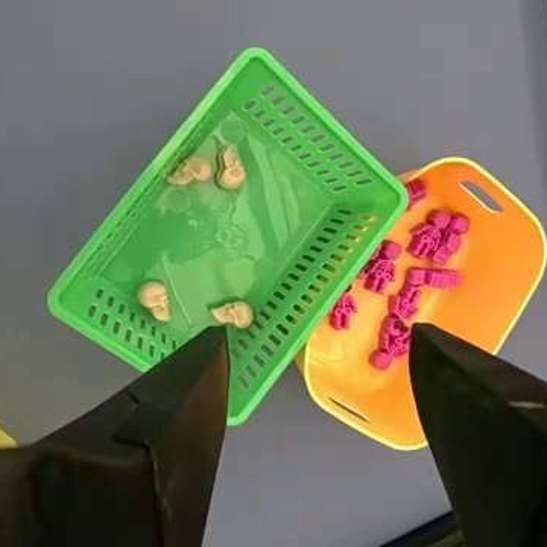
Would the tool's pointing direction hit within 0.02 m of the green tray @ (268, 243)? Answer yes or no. no
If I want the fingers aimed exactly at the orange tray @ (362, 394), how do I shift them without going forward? I'd say 0.048 m to the right and 0.130 m down.
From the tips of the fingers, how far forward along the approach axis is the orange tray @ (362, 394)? That'd be 0.177 m.
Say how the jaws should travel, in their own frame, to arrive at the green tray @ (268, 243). The TCP reaches the green tray @ (268, 243) after a tool-frame translation of 0.012 m to the left, 0.032 m down and 0.187 m forward.
